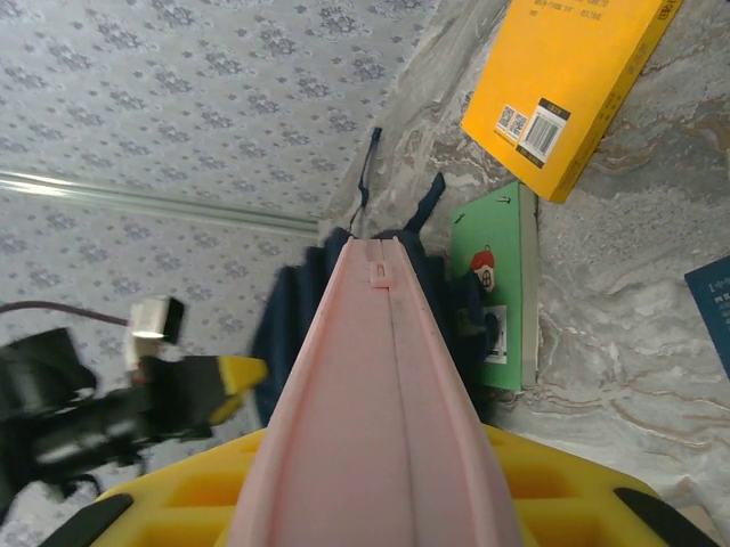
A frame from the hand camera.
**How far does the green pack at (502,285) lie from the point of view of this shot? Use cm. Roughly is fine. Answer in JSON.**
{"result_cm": 33}

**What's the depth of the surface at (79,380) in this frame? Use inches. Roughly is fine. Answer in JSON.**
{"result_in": 14}

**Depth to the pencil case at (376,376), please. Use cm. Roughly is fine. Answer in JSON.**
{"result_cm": 8}

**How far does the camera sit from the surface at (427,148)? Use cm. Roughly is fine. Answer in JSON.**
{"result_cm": 50}

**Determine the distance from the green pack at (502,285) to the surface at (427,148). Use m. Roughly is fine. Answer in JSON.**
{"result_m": 0.23}

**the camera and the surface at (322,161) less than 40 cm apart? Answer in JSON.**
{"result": false}

